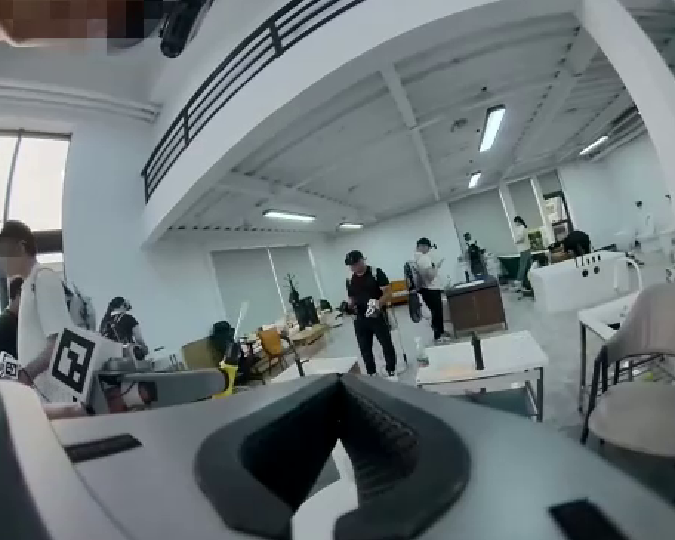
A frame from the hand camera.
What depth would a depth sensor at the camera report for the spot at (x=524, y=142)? 2.79 m
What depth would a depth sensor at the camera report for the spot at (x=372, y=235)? 5.16 m
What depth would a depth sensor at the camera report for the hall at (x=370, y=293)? 2.38 m
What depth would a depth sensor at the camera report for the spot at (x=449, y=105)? 1.95 m
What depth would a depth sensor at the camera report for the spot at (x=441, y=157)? 3.27 m
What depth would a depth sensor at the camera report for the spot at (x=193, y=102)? 2.06 m
